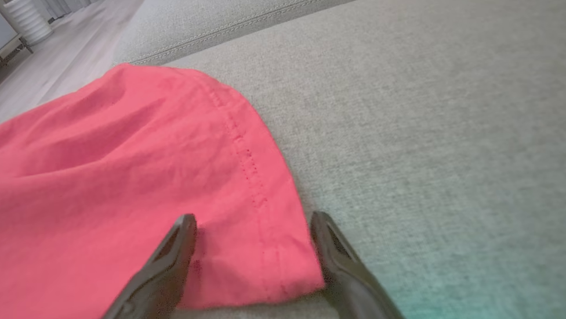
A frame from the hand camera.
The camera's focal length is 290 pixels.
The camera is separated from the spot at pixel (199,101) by 151 mm.
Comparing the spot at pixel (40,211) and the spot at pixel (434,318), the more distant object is the spot at pixel (40,211).
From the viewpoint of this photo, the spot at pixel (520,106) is 119 mm away.
